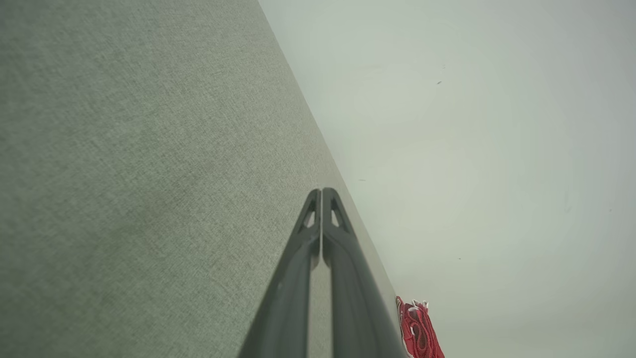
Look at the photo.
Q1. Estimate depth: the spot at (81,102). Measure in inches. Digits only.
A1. 4.9

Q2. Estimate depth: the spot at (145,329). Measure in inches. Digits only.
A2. 4.9

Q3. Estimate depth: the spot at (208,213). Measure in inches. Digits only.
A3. 7.1

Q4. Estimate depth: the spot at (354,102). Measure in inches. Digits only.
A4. 22.3

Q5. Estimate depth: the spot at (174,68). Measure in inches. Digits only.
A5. 7.5

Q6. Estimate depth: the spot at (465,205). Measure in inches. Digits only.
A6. 26.6

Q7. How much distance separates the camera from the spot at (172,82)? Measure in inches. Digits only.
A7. 7.3

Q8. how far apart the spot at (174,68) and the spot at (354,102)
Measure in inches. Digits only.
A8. 17.3

